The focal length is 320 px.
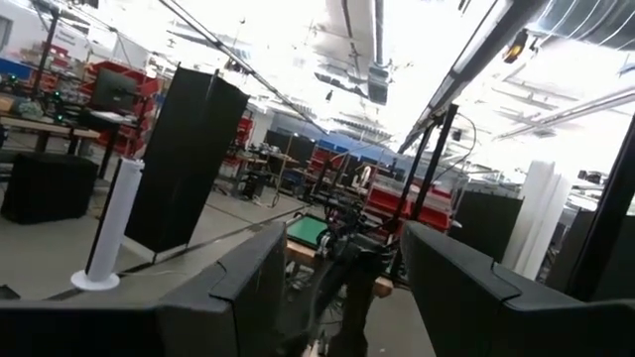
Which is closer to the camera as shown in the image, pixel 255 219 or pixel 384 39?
pixel 384 39

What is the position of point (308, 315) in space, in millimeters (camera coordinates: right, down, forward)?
(-16, 189, 450)

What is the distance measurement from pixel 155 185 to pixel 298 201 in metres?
3.54

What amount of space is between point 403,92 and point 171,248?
13.595ft

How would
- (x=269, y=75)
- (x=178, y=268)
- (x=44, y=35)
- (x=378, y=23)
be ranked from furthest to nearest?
(x=269, y=75), (x=44, y=35), (x=378, y=23), (x=178, y=268)

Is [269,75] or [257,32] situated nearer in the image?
[257,32]

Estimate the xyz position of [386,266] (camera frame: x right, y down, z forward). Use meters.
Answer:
(0.120, 0.152, 0.574)

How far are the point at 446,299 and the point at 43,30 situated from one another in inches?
239.53

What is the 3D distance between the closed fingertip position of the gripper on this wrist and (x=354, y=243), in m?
0.48

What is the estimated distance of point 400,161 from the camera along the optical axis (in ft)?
18.42

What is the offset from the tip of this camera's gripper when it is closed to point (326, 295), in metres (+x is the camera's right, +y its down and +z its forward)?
(0.001, 0.152, 0.373)

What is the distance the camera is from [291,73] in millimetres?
5861

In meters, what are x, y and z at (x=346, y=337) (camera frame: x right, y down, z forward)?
(0.057, 0.324, 0.663)

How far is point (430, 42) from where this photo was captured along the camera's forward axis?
12.453 ft

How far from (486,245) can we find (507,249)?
0.27 m

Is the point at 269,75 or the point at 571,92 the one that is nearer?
the point at 571,92

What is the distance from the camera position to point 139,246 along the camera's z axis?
3119mm

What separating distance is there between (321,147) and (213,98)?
124.06 inches

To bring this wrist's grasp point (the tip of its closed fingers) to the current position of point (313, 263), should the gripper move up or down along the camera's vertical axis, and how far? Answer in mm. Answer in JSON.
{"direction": "down", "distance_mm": 432}

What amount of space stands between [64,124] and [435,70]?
4414 mm

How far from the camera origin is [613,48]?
2122mm

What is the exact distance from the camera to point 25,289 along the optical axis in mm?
2005

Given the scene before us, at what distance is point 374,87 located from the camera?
5251 millimetres

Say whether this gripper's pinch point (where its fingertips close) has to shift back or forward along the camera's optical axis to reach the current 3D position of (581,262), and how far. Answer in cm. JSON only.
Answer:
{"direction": "forward", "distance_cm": 51.7}

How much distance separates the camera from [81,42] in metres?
4.77

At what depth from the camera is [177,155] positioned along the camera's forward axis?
2.90 m

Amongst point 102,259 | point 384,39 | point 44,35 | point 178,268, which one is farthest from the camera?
point 44,35
